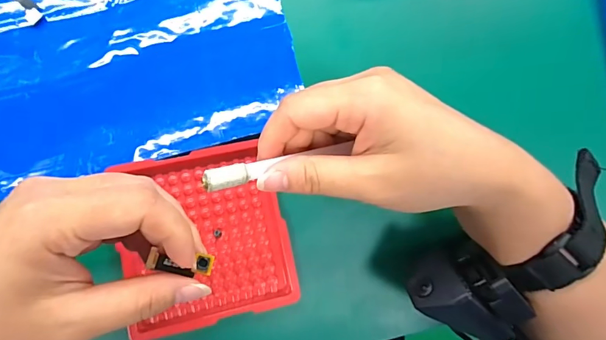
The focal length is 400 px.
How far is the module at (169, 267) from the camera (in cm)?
17.9
